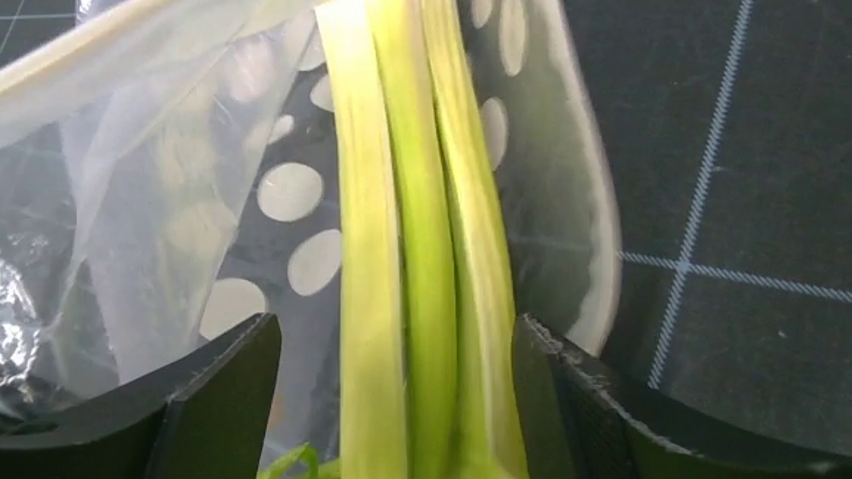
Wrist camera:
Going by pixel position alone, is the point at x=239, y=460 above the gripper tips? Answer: no
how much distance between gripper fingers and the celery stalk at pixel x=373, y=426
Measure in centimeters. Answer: 2.4 cm
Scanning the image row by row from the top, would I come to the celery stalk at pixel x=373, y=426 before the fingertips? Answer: no
